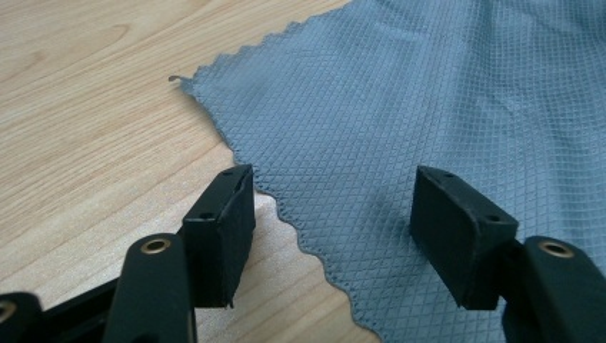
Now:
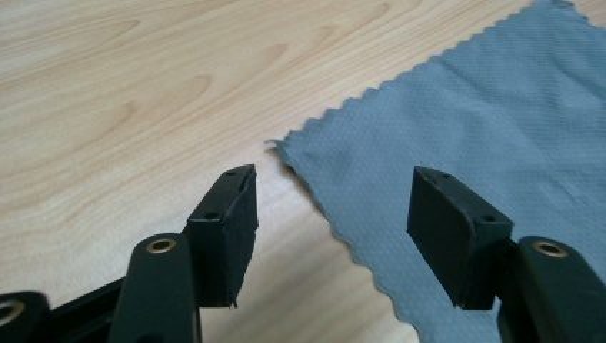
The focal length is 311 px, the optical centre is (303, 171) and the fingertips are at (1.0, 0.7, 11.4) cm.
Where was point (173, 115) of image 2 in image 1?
[83, 60]
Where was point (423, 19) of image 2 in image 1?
out of view
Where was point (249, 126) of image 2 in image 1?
[162, 67]
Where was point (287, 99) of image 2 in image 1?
[207, 41]
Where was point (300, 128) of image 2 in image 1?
[210, 63]
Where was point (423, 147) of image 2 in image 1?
[350, 76]
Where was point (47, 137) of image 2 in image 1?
out of view
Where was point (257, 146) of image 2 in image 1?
[166, 84]
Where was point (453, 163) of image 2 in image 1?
[383, 90]
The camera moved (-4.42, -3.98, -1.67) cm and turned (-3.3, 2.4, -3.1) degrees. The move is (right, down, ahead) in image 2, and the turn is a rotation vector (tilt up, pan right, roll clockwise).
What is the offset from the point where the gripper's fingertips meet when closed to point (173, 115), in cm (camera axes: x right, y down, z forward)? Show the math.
Same point in image 1: (83, 60)
Lens distortion: small
With the camera's turn undone = (83, 60) rotated by (3.3, -2.4, 3.1) degrees = (64, 23)
Parallax in x = 64 - 173 = -109 px
Pixels from centre = 64 - 303 = -239 px
Depth = (focal length * move right - pixels from centre * move ahead) / parallax = (311 * (-4.42) - (-239) * (-1.67)) / (-109) = (-1374.62 - 399.13) / (-109) = -1773.75 / (-109) = 16.3 cm
Right of the camera = (x - centre x) * depth / focal length = (173 - 303) * 16.3 / 311 = -6.8 cm
Down from the camera = (y - centre y) * depth / focal length = (115 - 171) * 16.3 / 311 = -2.9 cm
From the fingertips = (right, down, depth) - fingertips = (-6.8, -2.9, 16.3) - (1.0, 0.7, 11.4) = (-7.8, -3.6, 4.9) cm
Between the fingers? no
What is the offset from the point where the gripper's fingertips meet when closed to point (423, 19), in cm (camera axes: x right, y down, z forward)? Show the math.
Same point in image 1: out of view, so can't triangulate
Depth ≈ 21.0 cm
Right of the camera ≈ 8.2 cm
Down from the camera ≈ -10.4 cm
From the fingertips = (right, down, depth) - fingertips = (8.2, -10.4, 21.0) - (1.0, 0.7, 11.4) = (7.2, -11.1, 9.6) cm
Between the fingers? no
